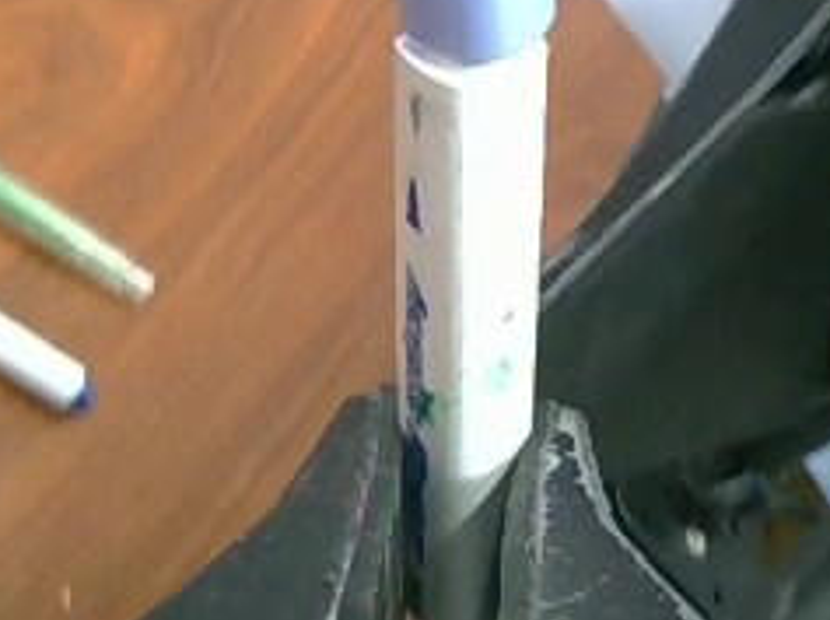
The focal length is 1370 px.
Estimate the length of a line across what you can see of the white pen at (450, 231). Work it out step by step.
Actual span ≈ 1.2 cm
Edge pixels: (398, 233), (541, 228)
Span in the image = √((541 − 398)² + (233 − 228)²) = 143 px
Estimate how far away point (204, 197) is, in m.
0.403
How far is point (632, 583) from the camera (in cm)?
9.8
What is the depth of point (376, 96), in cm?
50.7
